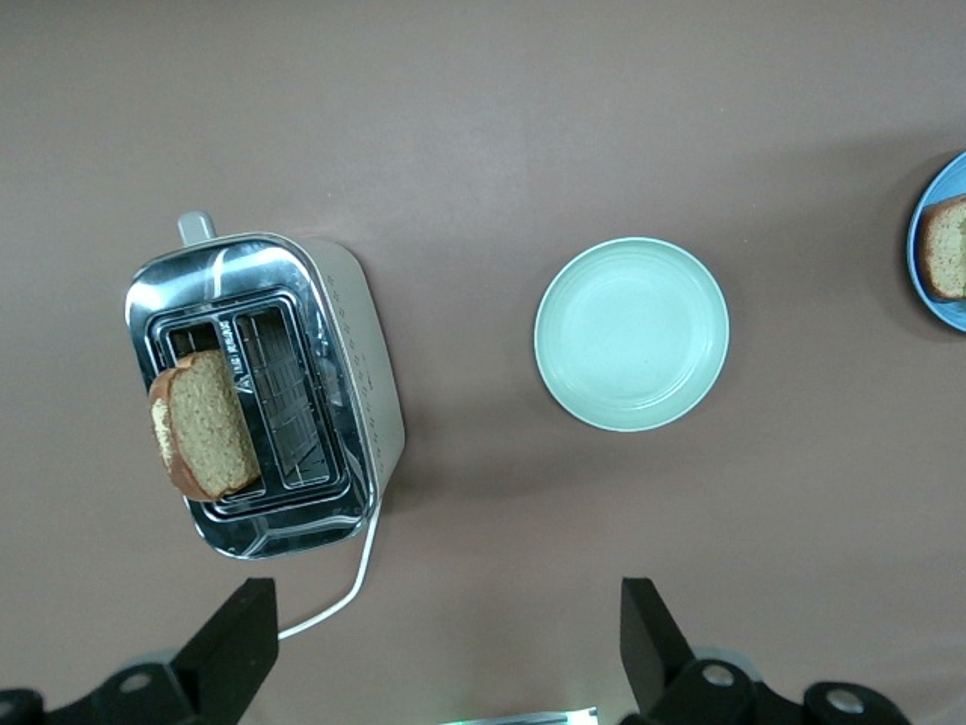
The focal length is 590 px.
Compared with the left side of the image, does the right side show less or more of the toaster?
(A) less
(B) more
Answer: A
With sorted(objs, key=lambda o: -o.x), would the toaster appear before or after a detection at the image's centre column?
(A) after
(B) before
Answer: A
